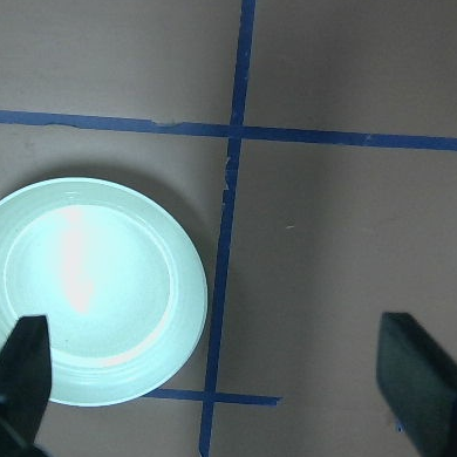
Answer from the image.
[request] Tell me the sideways offset of the plate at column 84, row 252 relative to the end effector. Report lengths in m. No need to be exact.
[reply] left 0.09
[request] How far forward until the jaws are level with the plate? Report lengths in m. No need to be exact. Number only.
[reply] 0.27
